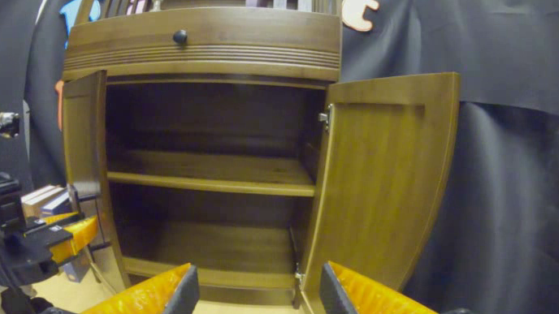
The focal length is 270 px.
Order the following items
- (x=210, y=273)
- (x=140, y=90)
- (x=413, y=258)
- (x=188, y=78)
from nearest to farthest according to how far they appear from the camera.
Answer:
(x=413, y=258) < (x=188, y=78) < (x=210, y=273) < (x=140, y=90)

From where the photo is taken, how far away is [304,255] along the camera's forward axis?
52.4 centimetres

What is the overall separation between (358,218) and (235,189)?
239 mm

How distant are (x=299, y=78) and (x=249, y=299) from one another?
59.6 cm

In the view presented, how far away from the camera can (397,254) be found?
0.23m

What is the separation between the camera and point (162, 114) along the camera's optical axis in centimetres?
72.9

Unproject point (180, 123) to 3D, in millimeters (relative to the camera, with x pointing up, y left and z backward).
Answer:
(118, 299, -742)

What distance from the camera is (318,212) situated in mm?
466

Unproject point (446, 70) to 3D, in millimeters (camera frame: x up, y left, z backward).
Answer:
(377, -642, -788)

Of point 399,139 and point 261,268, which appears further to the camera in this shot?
point 261,268

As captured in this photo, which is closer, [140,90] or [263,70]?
[263,70]

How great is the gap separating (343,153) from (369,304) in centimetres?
30.8

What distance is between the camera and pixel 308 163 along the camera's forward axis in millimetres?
606

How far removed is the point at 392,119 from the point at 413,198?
0.10 m

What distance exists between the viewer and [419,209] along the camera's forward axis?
212 millimetres

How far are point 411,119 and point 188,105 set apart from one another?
2.157 ft

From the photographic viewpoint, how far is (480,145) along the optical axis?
645 millimetres

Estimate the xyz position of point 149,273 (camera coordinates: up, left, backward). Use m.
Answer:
(-0.320, 0.309, -0.508)

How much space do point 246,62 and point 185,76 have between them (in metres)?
0.11

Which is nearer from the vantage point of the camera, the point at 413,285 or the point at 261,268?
the point at 261,268

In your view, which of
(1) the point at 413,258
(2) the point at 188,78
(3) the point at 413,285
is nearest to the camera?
(1) the point at 413,258

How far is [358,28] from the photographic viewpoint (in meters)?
0.90

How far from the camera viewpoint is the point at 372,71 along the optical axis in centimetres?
94.6
